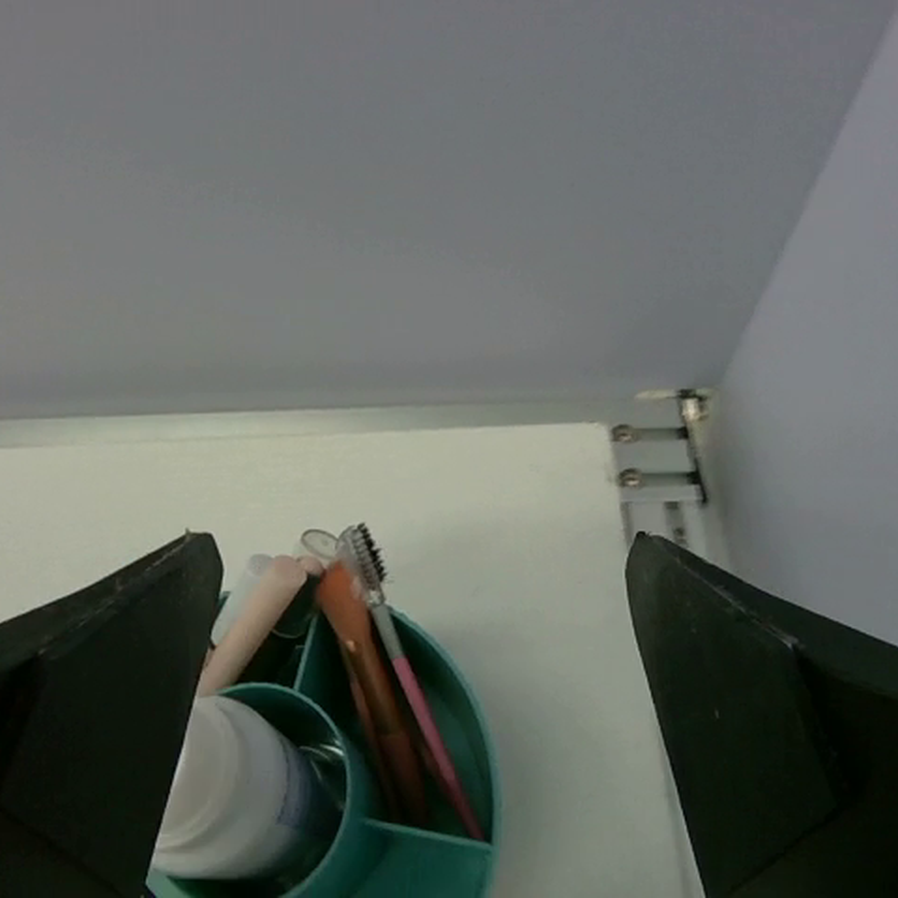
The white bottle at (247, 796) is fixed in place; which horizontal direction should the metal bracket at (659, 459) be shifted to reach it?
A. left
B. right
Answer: A. left
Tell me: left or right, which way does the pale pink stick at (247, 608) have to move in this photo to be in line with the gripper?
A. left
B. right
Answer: B. right
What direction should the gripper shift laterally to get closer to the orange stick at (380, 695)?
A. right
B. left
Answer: B. left
